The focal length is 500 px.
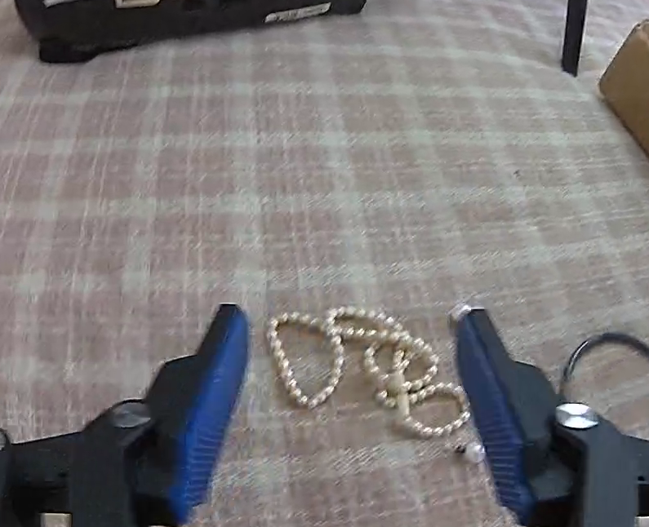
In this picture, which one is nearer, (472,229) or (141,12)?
(472,229)

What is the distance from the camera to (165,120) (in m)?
0.250

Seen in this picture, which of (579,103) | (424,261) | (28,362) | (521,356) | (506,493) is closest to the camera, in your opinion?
(506,493)

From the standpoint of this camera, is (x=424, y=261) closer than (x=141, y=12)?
Yes

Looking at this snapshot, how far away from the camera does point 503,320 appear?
21.4cm

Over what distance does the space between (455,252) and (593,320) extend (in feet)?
0.254

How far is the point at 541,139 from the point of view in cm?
27.9

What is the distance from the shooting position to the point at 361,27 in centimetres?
31.6

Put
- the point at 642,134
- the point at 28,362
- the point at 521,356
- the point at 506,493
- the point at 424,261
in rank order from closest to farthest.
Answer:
the point at 506,493
the point at 28,362
the point at 521,356
the point at 424,261
the point at 642,134

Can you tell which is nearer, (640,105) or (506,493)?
(506,493)

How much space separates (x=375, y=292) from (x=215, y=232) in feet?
0.245

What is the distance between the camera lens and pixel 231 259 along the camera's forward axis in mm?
215

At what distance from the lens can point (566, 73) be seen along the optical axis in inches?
12.77

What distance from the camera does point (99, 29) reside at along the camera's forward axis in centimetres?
25.7

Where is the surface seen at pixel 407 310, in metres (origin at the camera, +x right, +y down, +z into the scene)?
(0.035, 0.020, 0.213)

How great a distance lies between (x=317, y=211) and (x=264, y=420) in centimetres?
10.0

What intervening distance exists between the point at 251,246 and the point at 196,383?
0.443 feet

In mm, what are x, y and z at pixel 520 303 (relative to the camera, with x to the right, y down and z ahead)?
(89, 20, 219)

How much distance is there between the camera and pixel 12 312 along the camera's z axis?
18.6 cm

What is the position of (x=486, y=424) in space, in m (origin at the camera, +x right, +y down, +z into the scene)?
(0.030, 0.031, 0.089)

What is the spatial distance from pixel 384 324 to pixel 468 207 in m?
0.080

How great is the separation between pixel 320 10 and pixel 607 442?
317mm

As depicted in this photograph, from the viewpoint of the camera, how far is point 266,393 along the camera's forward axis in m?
0.188
